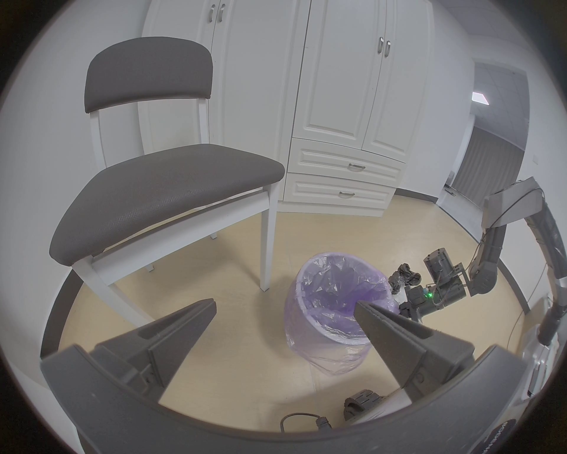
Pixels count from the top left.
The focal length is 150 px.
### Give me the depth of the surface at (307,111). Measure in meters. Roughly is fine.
0.61 meters

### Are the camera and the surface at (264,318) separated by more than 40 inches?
no

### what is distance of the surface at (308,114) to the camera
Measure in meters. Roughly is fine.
0.62 meters

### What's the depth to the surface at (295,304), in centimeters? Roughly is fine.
28 centimeters

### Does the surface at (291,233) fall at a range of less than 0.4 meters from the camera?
no

